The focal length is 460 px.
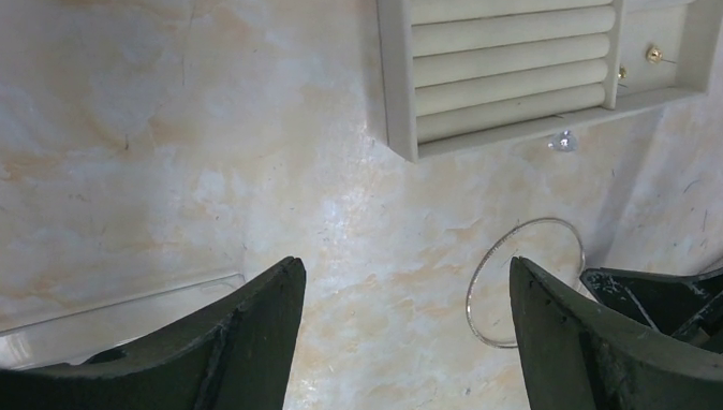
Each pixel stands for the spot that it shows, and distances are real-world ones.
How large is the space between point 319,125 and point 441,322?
0.170 meters

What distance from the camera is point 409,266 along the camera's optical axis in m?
0.296

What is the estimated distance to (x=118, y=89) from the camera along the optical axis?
204 millimetres

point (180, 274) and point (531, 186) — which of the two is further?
point (531, 186)

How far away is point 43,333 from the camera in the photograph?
9.15 inches

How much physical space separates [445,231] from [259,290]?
0.661 feet

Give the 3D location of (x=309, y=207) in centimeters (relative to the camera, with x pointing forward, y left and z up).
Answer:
(25.6, 2.8, -0.1)

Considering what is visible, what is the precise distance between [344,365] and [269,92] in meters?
0.183

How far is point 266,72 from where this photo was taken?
222 mm

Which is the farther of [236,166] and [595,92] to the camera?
[595,92]

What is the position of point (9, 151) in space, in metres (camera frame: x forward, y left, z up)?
(0.200, 0.142, 0.021)

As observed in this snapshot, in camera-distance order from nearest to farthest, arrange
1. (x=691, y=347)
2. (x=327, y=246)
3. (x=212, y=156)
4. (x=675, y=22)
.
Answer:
(x=691, y=347), (x=212, y=156), (x=327, y=246), (x=675, y=22)

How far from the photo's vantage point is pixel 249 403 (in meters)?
0.099

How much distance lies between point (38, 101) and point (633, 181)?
373 millimetres

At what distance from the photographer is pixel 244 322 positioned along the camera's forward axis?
9.5 centimetres

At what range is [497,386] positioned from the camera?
37.9 cm

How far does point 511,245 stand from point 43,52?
0.279m

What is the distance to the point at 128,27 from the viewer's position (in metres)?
0.197

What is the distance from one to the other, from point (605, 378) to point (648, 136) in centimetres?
32.2

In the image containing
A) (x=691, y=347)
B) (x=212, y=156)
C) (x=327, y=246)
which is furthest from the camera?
(x=327, y=246)

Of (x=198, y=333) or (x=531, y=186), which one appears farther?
(x=531, y=186)

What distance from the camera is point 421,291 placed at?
0.307 metres

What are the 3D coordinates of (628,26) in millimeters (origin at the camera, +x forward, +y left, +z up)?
(281, -171, 115)
